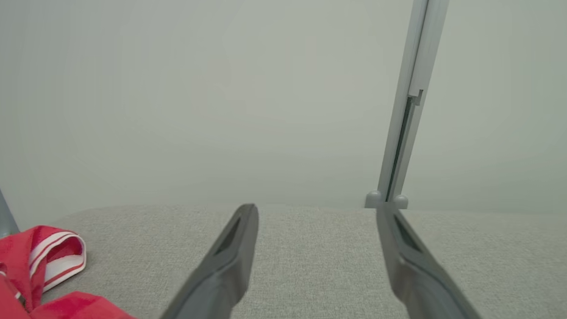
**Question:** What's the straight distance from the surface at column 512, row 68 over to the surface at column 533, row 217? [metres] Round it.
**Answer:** around 0.36 metres

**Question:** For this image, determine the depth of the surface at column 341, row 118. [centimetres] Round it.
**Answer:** around 70 centimetres

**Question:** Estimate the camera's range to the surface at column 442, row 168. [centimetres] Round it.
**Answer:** around 72 centimetres

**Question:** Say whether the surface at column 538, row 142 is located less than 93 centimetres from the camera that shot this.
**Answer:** yes

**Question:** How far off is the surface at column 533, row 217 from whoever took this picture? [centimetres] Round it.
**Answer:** around 44 centimetres

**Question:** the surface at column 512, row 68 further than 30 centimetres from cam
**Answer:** yes

